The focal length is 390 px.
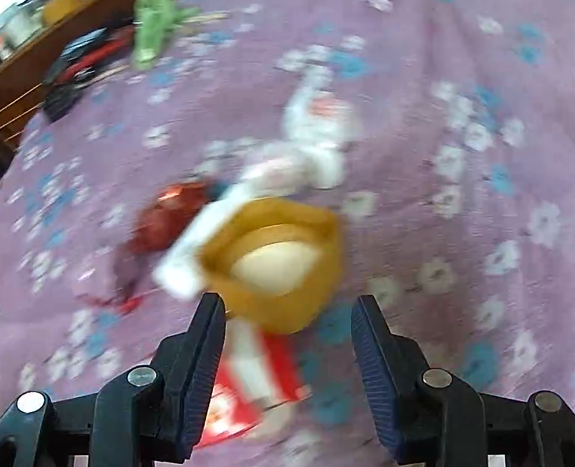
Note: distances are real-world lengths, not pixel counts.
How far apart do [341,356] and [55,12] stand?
0.921m

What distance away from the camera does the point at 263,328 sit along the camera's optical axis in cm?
18.3

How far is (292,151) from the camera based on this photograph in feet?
0.768

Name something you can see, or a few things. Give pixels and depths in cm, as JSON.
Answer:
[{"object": "red-and-white wrapper", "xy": [250, 392], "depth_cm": 17.2}, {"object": "yellow box", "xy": [275, 261], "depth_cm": 19.9}]

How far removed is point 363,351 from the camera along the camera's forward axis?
0.103m

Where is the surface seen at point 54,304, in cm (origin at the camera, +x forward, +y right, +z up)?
(28.5, -20.2, -6.5)

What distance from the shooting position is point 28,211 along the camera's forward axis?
38.6cm

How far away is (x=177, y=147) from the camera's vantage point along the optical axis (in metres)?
0.330

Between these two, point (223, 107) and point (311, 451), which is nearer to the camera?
point (311, 451)

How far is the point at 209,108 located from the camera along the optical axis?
345mm

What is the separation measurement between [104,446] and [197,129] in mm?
311

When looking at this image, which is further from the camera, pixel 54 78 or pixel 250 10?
pixel 54 78

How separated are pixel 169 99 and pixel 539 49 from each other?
1.208 ft

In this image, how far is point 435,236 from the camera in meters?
0.201

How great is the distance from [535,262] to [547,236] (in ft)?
0.059

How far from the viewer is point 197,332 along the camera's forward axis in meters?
0.098

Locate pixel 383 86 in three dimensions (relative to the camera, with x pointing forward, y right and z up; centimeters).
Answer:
(27.9, 7.6, 11.5)

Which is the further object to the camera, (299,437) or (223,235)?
(223,235)
